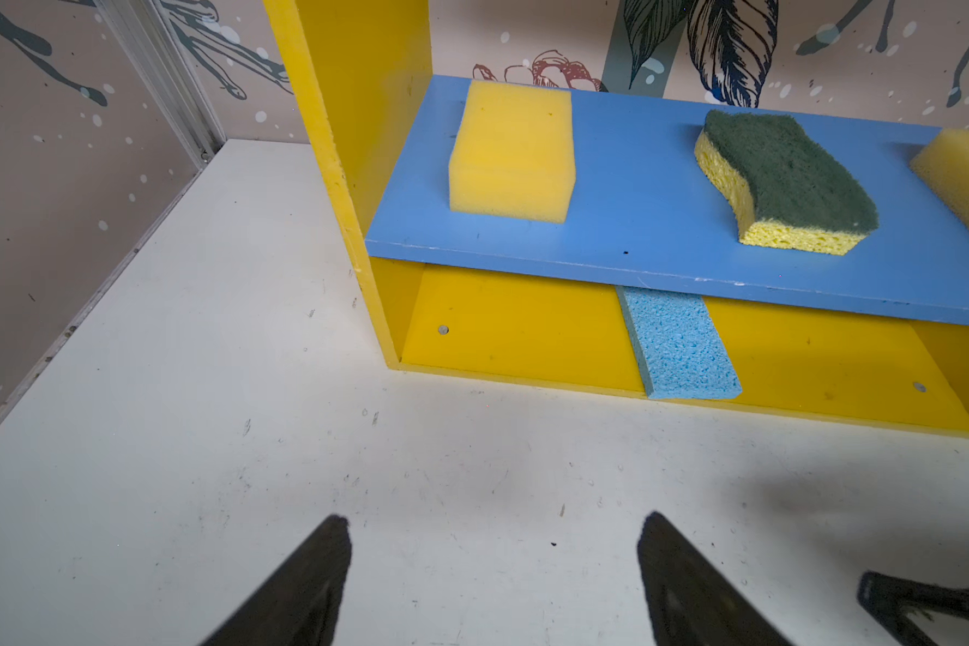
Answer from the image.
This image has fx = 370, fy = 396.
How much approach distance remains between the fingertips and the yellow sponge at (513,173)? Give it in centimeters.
Counting only the direction the gripper points, the yellow sponge at (513,173) is ahead of the jaw tips by 15.4 cm.

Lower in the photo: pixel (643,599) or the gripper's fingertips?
In the photo, pixel (643,599) appears lower than the gripper's fingertips.

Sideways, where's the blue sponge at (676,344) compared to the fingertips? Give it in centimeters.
The lateral move that lines the hand up with the blue sponge at (676,344) is 16.2 cm right.

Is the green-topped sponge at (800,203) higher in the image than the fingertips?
Yes.

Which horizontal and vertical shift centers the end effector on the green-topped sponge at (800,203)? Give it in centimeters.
The sideways and vertical offset from the gripper's axis to the green-topped sponge at (800,203) is 17.6 cm right and 4.9 cm up.

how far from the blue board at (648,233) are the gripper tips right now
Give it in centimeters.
Right now, the blue board at (648,233) is 18.8 cm from the gripper tips.

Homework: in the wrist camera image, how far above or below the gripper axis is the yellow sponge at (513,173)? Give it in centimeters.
To line the gripper up with the yellow sponge at (513,173) in its own frame, it must move 6.4 cm up.

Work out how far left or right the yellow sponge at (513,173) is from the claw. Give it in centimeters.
The left-right offset of the yellow sponge at (513,173) with respect to the end effector is 1.2 cm right.

